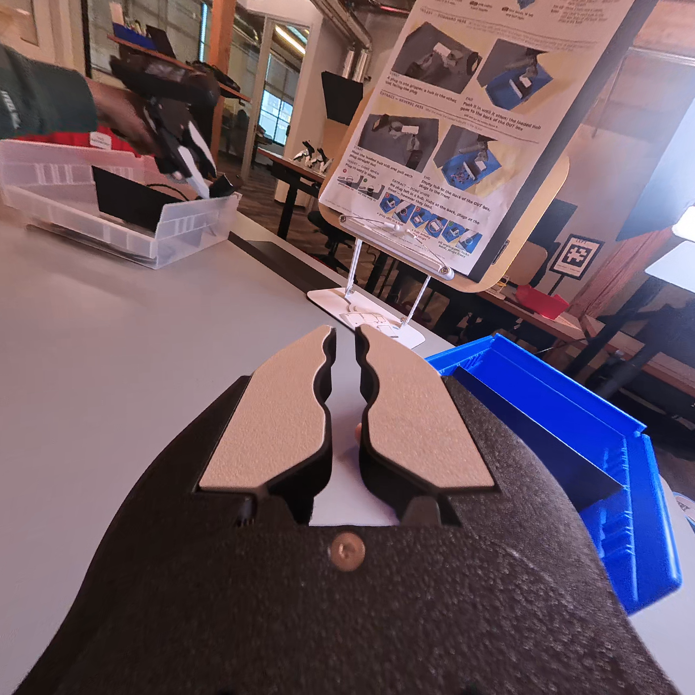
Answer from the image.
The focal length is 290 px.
> From where this photo was taken, how far away is the grey table at pixel (131,357)? Reply in plain English.
I'd estimate 11.6 inches.
> Estimate the camera's range to the white stand at pixel (367,316). Reply in plain English.
Looks like 22.5 inches.
> Say the depth of the hub at pixel (222,186). Reply in plain English.
Around 22.0 inches.
